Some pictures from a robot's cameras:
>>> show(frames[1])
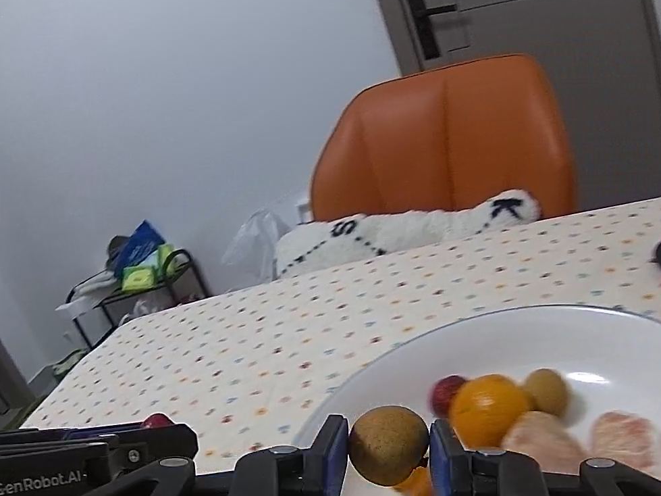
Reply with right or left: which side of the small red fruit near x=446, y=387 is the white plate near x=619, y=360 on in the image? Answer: right
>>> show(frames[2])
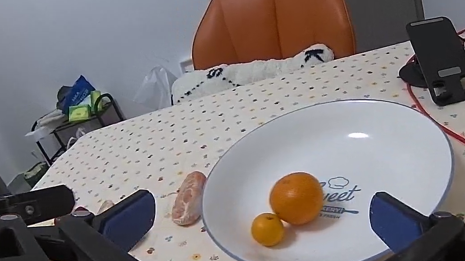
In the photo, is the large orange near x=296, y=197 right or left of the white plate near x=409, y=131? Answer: left
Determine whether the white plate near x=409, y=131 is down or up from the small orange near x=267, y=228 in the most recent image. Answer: up
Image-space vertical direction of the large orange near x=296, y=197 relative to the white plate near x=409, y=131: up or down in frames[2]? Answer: down
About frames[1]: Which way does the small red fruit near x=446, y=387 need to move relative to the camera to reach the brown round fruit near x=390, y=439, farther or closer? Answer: closer
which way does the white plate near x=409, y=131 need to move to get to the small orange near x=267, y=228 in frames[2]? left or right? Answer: left
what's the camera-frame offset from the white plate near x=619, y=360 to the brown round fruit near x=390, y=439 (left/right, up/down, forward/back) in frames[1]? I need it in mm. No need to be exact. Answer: left: 114 mm, down: 8 mm, back: 104 mm
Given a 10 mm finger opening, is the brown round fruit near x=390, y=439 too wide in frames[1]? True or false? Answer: true
